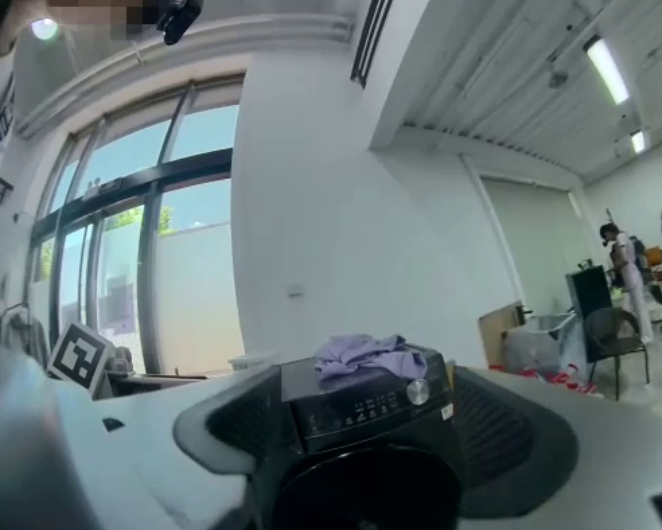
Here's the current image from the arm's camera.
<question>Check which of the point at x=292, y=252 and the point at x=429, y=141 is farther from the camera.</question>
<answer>The point at x=429, y=141.</answer>
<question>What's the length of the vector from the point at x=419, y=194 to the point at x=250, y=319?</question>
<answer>Roughly 1.67 m.</answer>
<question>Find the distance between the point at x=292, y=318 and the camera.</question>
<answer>Roughly 1.29 m.</answer>
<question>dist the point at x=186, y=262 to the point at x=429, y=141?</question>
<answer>Roughly 2.63 m.</answer>
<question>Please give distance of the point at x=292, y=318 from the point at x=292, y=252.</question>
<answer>Roughly 0.44 m.</answer>
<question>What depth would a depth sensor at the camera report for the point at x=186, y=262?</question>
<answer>Roughly 1.66 m.</answer>
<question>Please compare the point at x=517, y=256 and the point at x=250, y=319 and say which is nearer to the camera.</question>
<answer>The point at x=250, y=319.</answer>
